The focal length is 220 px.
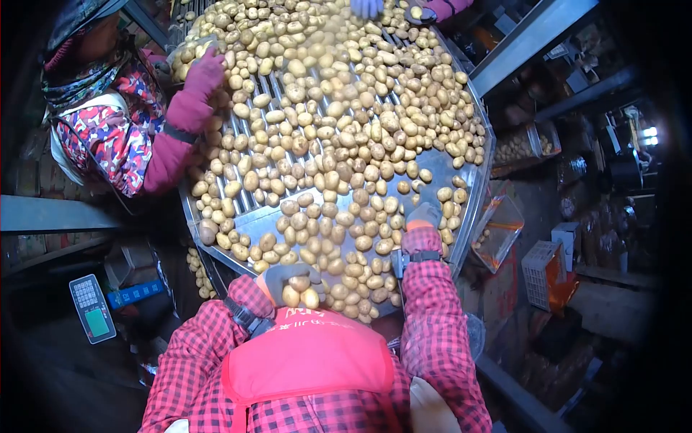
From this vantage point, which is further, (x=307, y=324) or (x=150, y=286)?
(x=150, y=286)

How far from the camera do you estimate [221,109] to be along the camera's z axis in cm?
57.2

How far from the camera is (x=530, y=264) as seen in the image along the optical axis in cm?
118.8

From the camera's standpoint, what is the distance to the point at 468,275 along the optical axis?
128.7 centimetres

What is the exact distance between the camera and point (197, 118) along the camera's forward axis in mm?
380

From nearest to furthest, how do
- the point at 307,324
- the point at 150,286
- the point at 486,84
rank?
the point at 307,324
the point at 486,84
the point at 150,286

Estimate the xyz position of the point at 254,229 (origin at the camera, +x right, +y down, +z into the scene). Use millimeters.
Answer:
(-220, 41, 590)

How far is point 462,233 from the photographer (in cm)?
59.3

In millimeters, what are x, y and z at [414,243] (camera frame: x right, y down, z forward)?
(182, 66, 477)

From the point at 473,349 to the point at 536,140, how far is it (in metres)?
1.279

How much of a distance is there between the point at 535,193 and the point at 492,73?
1.402m

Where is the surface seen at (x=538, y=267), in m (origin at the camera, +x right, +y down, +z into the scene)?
(1.565, 0.403, 1.104)

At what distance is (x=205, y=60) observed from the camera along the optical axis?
346mm

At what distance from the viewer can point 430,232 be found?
0.466 meters

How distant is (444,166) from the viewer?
24.94 inches

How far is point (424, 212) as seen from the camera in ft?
1.656

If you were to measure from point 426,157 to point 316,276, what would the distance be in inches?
18.66

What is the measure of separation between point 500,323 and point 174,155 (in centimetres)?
214.5

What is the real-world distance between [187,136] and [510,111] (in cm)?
226.1

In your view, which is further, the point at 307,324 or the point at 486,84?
the point at 486,84

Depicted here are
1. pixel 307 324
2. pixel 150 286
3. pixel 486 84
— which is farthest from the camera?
pixel 150 286

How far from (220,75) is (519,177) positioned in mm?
1935
